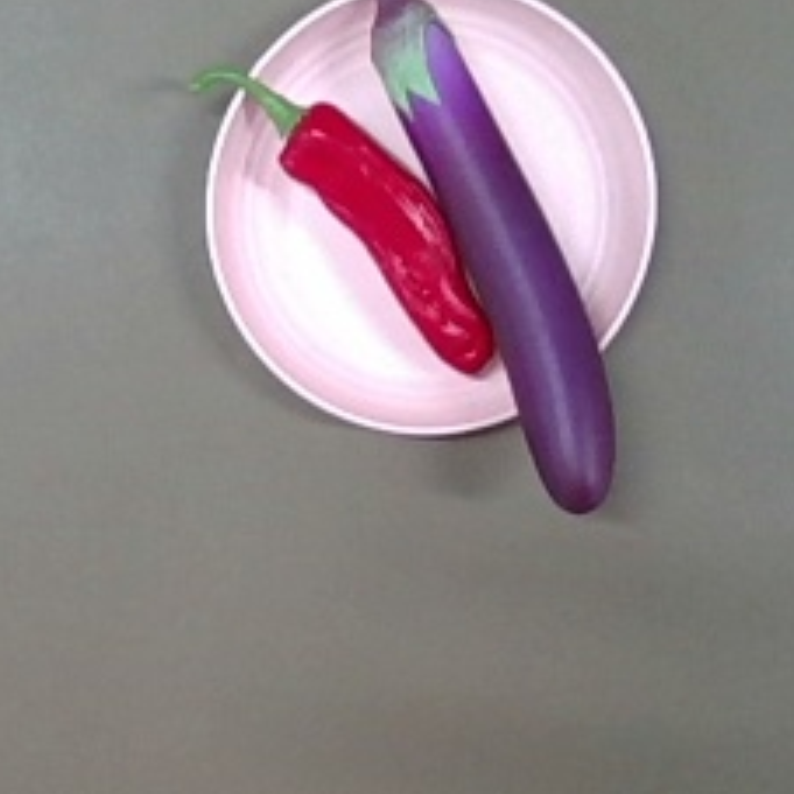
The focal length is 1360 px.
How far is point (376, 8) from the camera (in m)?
0.595
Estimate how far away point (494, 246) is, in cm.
56.5
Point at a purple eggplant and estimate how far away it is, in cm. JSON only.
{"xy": [508, 250], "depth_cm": 56.3}
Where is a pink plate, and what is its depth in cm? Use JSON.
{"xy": [306, 295], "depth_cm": 62.5}
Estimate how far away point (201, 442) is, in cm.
64.5
